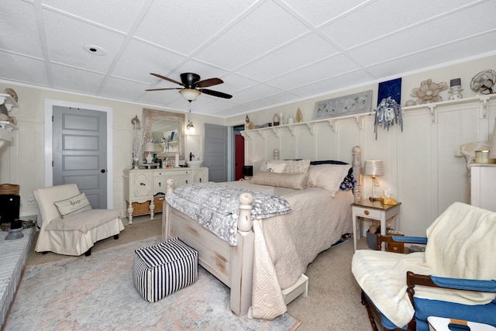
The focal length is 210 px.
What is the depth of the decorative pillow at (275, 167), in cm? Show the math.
Edge pixels: (265, 164), (285, 166)
Physical size ≈ 33.3 cm
Size in the image = sqrt((285 - 265)^2 + (166 - 164)^2) = 20 px
Distance from the camera = focal length * physical size / size in the image = 210 * 33.3 / 20 = 349.6 cm
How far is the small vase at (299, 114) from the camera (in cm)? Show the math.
Edge pixels: (299, 107), (299, 122)
Physical size ≈ 28.9 cm
Size in the image = 122 - 107 = 15 px
Distance from the camera = focal length * physical size / size in the image = 210 * 28.9 / 15 = 404.6 cm
